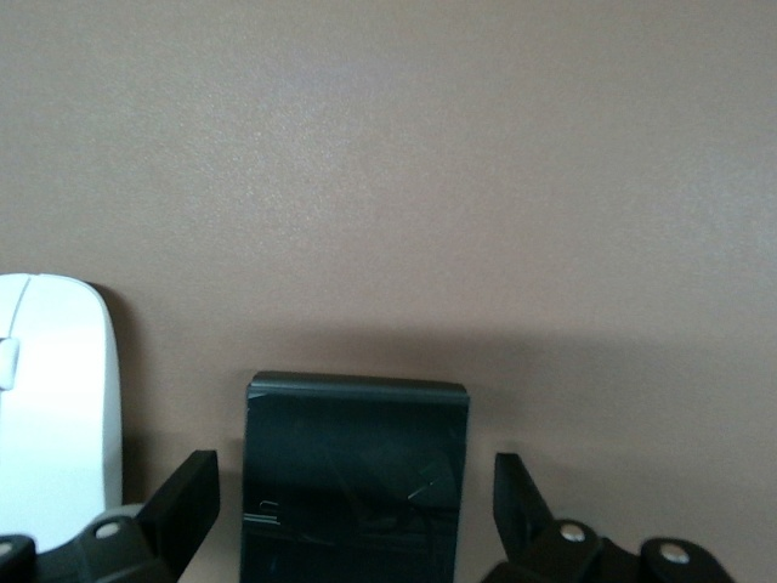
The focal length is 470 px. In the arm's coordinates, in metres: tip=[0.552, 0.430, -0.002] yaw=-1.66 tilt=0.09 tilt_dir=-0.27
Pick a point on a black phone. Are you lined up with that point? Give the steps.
Black phone: at (355, 475)
Where the gripper would land: (360, 464)
Error right in the image ~ -0.001 m
Error up in the image ~ 0.002 m
Image right, in the arm's axes = (cos(yaw), sin(yaw)) = (cos(-1.66), sin(-1.66)) = (-0.089, -0.996)
Image up, in the arm's axes = (-sin(yaw), cos(yaw)) = (0.996, -0.089)
Move = error right * image right + error up * image up = -0.001 * (-0.089, -0.996) + 0.002 * (0.996, -0.089) = (0.002, 0.001) m
Goal = tip + move = (0.552, 0.430) + (0.002, 0.001) = (0.554, 0.431) m
Distance to move = sqrt(0.002**2 + 0.001**2) = 0.002 m
Lined up (within 0.02 m)? 0.002 < 0.02, so yes
